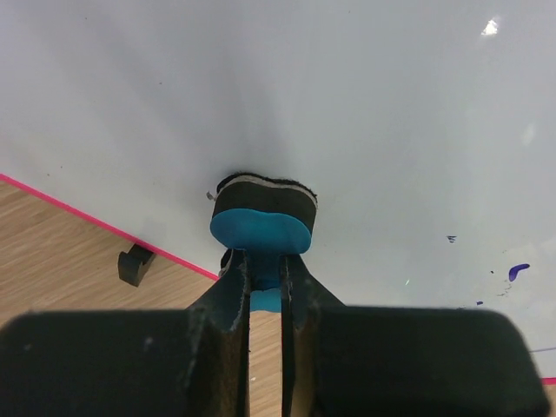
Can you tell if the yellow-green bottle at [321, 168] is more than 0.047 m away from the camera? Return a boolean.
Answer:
Not found.
Between the point at [79, 250] and the blue eraser at [261, 222], how far is it in m? Digits only.
Answer:
0.169
Quick one: depth of the point at [222, 122] in m? Digits only.
Answer:
0.122
